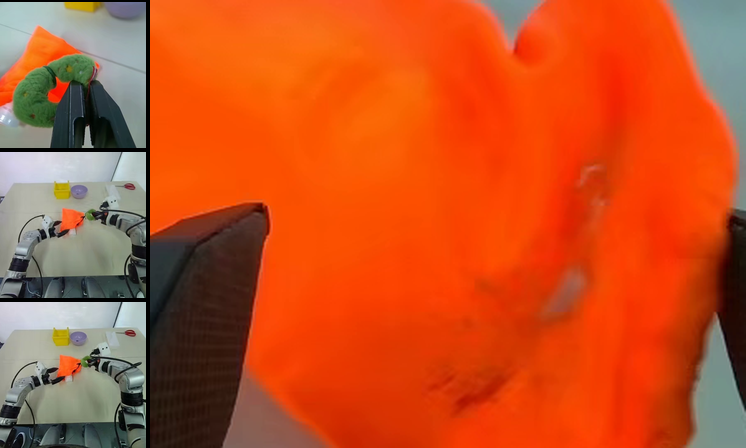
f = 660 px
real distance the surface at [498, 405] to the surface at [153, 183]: 8.5 cm
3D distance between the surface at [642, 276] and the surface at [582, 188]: 2.1 cm
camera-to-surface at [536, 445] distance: 9.5 cm
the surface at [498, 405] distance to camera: 10.0 cm
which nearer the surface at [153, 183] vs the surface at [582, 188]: The surface at [582, 188]
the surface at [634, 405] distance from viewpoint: 9.0 cm
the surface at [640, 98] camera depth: 10.4 cm
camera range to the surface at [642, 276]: 9.3 cm
